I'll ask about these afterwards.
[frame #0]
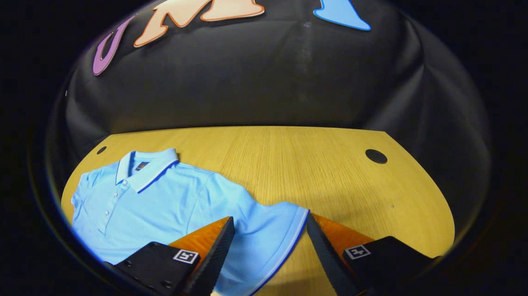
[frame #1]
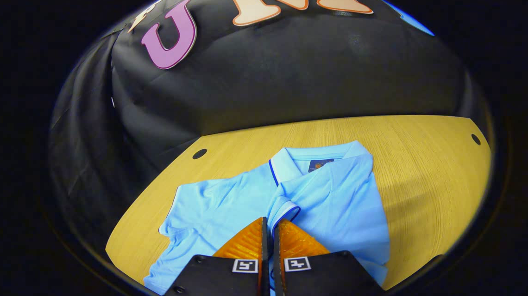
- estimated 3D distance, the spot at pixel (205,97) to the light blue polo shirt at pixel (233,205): 36.2 centimeters
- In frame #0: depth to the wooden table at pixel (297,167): 22.6 centimeters
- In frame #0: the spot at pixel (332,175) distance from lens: 20.6 centimeters
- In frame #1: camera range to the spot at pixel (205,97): 40.4 centimeters
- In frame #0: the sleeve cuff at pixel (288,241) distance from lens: 11.6 centimeters
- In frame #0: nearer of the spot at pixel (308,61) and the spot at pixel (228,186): the spot at pixel (228,186)
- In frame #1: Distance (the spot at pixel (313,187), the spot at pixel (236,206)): 12.2 centimeters
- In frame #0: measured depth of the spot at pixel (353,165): 22.3 centimeters
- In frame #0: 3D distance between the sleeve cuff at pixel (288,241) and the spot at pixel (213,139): 27.6 centimeters
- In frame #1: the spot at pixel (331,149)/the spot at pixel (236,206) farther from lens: the spot at pixel (331,149)
